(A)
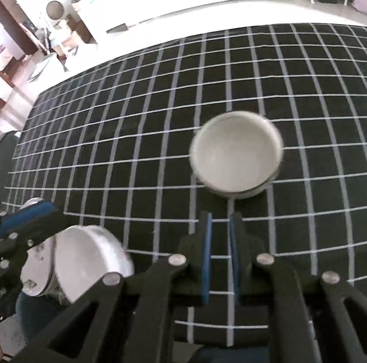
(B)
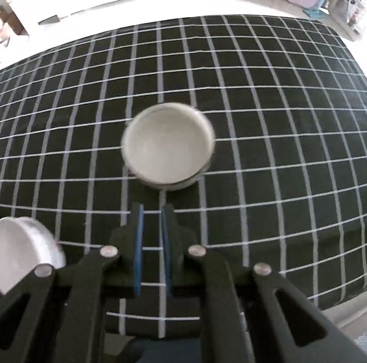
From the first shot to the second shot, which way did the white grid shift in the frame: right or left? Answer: Left
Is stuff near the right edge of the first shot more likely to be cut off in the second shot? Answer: No
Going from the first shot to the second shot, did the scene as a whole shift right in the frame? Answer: No
